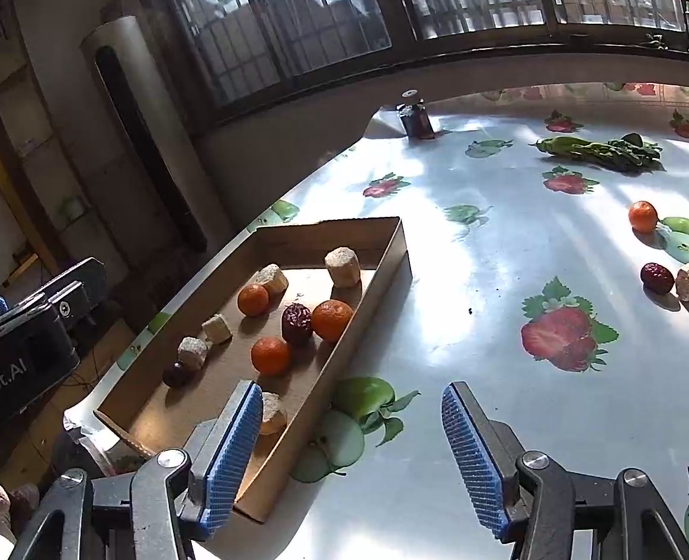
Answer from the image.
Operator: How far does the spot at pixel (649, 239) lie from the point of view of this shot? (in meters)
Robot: Roughly 0.261 meters.
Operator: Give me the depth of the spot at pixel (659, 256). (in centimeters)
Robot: Maybe 24.1 centimeters.
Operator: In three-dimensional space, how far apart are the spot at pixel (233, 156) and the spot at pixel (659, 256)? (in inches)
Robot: 81.3 inches
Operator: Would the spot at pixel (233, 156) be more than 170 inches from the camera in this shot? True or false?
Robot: false
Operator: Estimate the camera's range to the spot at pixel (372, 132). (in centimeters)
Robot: Depth: 75.4 centimeters.
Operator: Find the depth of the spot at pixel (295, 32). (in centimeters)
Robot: Close to 150.3 centimeters.
